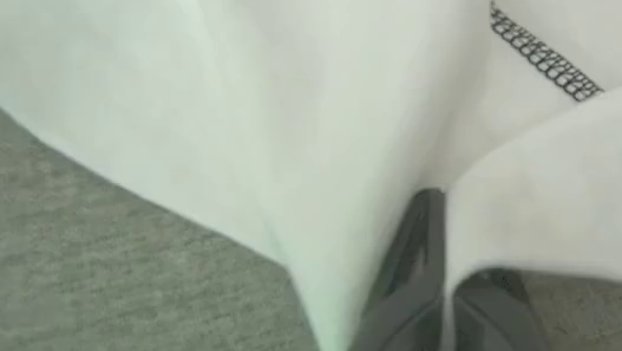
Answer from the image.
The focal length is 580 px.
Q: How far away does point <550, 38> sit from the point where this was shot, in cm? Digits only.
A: 12.8
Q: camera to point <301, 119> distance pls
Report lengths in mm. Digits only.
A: 107
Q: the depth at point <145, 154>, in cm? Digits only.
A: 11.2
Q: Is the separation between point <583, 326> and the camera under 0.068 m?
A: no
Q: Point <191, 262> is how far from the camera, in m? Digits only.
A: 0.107
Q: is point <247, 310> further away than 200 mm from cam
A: no
